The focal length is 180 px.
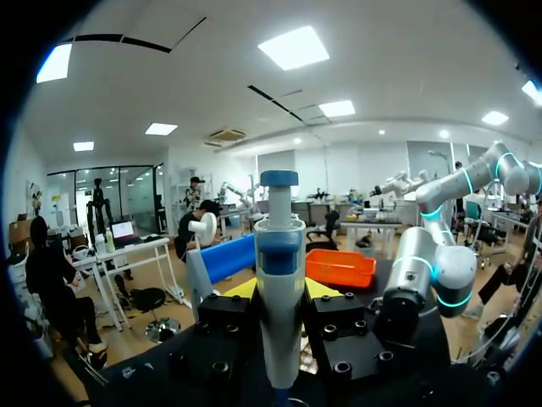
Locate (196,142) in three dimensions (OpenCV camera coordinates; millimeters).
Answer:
(-2268, -1901, 4297)

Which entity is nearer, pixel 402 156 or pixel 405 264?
pixel 405 264

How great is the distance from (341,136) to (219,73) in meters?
3.562

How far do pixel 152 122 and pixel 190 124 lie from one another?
0.805 meters

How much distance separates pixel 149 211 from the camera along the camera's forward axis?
467.7 centimetres

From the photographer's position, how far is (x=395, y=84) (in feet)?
5.495

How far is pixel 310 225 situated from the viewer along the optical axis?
4235 millimetres

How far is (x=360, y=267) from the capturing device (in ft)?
2.298

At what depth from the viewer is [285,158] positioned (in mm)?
5763

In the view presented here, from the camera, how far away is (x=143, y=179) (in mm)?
4438

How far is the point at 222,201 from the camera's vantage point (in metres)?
3.236

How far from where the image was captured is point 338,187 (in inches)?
201.88

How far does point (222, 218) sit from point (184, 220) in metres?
1.332

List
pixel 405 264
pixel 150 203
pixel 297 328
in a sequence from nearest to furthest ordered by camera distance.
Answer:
pixel 297 328 → pixel 405 264 → pixel 150 203

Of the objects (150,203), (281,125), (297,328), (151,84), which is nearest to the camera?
(297,328)

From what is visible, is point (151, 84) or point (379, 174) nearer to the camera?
point (151, 84)

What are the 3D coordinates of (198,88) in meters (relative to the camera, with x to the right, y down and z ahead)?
(-1.114, -1.698, 1.854)

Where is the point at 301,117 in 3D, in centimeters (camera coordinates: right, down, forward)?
(43.8, -194.9, 332.1)

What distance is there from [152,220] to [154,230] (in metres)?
0.321

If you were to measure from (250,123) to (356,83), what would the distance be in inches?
91.27

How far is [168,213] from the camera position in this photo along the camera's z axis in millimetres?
4231

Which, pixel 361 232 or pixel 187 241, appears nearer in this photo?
pixel 187 241

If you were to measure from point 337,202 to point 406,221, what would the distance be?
7.404 feet
